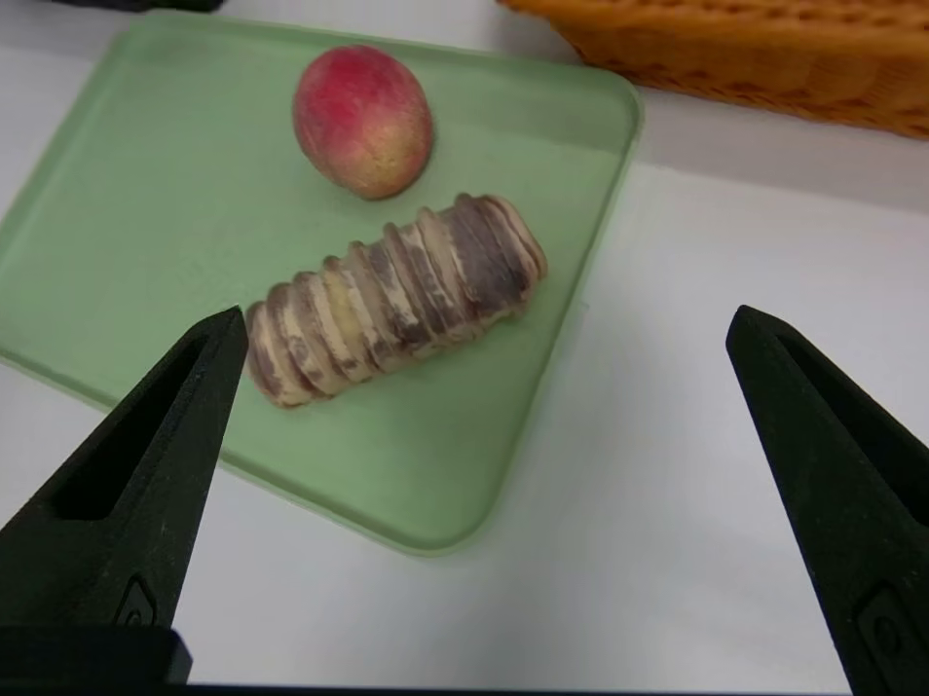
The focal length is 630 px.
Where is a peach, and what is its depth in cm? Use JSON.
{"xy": [362, 120], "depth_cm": 30.0}
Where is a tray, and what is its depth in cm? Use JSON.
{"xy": [176, 207], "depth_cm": 39.7}
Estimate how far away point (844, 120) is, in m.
0.30
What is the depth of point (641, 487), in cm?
27.5
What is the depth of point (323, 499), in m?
0.31
